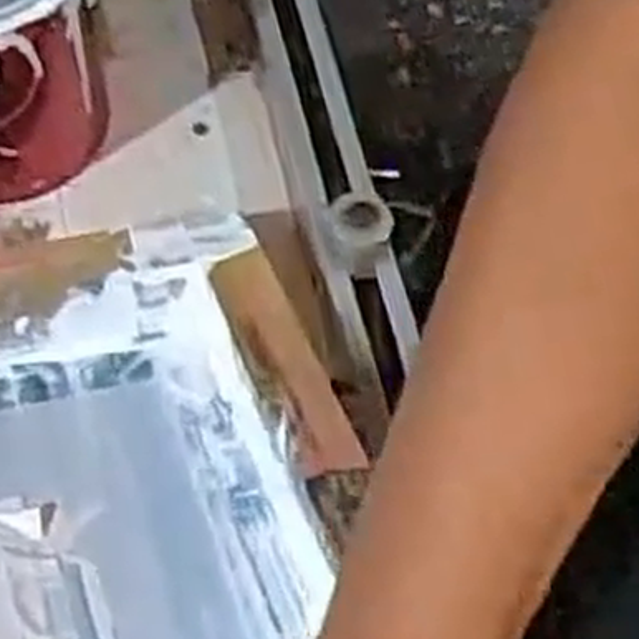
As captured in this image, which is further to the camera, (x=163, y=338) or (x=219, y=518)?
(x=163, y=338)

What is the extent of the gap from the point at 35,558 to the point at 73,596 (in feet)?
0.079

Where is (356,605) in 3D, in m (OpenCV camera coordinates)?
(0.009, 0.071, 0.322)

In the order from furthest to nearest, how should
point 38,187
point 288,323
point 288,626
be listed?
point 38,187 > point 288,323 > point 288,626

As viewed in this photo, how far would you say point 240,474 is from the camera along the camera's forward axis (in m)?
0.542

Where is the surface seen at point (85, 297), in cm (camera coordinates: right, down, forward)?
(-10.4, -1.0, 56.3)

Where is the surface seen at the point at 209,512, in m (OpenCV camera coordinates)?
(-0.045, 0.079, 0.528)

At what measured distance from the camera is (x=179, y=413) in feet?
1.847

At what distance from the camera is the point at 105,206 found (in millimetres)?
636

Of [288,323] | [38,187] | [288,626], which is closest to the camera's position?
[288,626]

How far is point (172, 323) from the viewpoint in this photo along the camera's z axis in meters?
0.586

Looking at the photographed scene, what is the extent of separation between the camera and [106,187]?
0.633 metres

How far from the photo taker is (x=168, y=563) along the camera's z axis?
19.96 inches

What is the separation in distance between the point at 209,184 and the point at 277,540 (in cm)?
20.8

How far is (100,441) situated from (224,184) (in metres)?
0.163

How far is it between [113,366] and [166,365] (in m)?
0.024

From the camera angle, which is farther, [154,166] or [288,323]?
[154,166]

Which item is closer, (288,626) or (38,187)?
(288,626)

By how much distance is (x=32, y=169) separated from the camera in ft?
2.042

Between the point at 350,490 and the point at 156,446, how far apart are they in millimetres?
108

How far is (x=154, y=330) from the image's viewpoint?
1.921ft

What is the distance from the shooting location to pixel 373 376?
57.9 centimetres

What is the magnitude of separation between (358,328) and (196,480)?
10.7cm
